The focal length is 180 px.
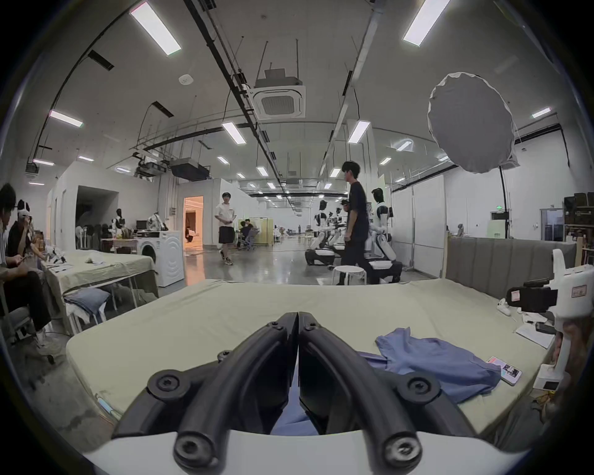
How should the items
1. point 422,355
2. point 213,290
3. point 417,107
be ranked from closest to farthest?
point 422,355 < point 213,290 < point 417,107

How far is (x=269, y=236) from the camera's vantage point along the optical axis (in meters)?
8.06

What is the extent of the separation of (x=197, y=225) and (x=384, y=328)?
8.36 m

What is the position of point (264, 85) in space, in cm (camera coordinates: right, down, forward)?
(-57.2, -269.0, 228.1)

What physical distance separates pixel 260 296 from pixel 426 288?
109.7 cm

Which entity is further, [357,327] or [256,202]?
[256,202]

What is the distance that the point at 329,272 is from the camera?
3.55 meters

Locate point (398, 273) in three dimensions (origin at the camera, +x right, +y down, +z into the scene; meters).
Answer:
(1.613, 0.570, 2.487)

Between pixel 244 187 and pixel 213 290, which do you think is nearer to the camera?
pixel 213 290

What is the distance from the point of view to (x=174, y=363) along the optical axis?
0.34 m

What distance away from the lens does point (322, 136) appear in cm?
692.4

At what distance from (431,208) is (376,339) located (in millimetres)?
3094

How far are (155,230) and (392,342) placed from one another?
118.19 inches

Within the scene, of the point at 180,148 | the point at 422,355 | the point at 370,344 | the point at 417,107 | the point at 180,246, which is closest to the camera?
the point at 422,355

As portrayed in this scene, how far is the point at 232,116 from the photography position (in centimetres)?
501.6

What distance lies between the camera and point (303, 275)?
3.40 metres

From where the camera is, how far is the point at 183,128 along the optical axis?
5233 millimetres

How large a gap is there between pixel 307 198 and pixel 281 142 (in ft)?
9.84

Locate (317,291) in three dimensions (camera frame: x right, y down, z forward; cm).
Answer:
(12.8, 33.5, 107.6)

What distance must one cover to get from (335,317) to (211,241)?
7.49m

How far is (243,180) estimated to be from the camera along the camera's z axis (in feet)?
27.65

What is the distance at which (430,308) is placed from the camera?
0.67 metres

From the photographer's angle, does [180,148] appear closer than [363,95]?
No
